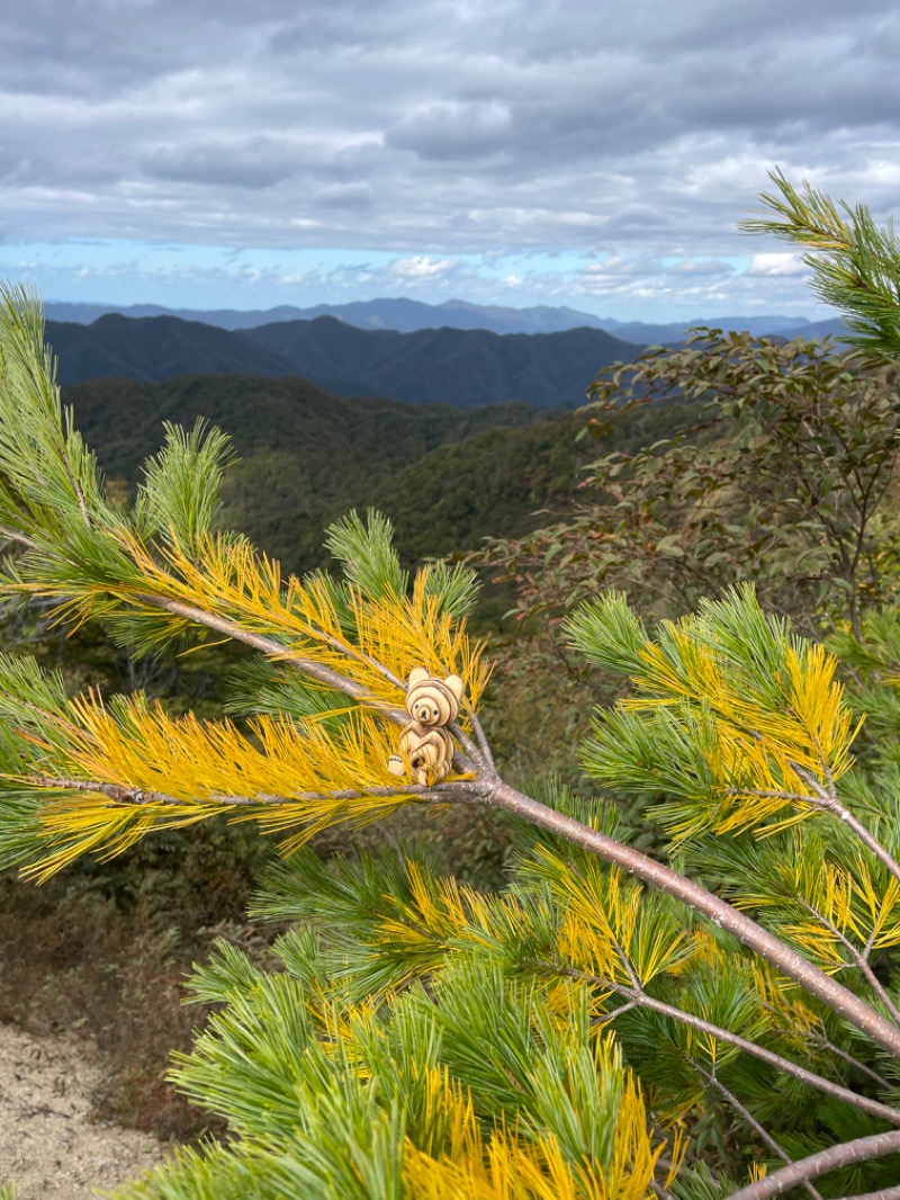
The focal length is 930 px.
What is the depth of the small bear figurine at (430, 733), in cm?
34.2
